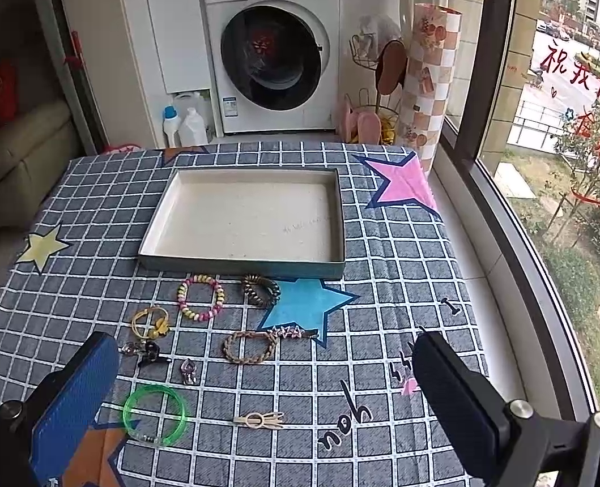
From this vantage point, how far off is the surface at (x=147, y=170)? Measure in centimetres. Around 65.2 cm
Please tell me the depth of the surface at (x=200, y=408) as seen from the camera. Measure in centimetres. Around 35.0 cm
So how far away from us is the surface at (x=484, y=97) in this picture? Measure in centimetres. Around 111.4 cm
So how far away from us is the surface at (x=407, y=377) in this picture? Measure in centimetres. Around 38.0 cm
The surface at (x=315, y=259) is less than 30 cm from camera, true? No
